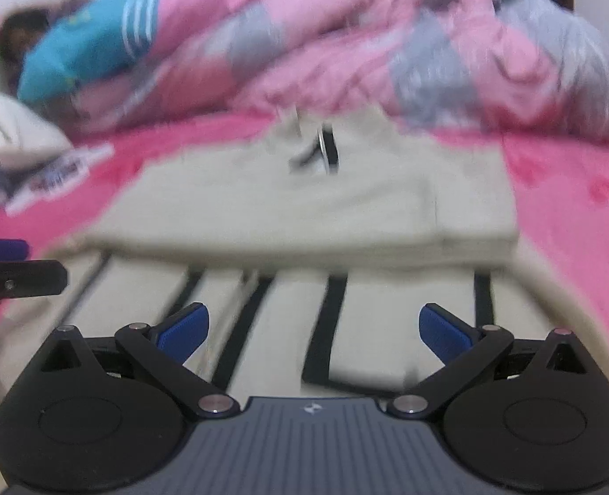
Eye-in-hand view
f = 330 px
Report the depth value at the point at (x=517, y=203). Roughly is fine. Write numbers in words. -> Thirty-two centimetres.
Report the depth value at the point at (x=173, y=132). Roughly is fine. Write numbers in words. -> Fifty-nine centimetres.
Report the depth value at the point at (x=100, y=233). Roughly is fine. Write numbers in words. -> Twenty-eight centimetres.
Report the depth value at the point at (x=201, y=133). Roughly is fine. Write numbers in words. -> Fifty-six centimetres.
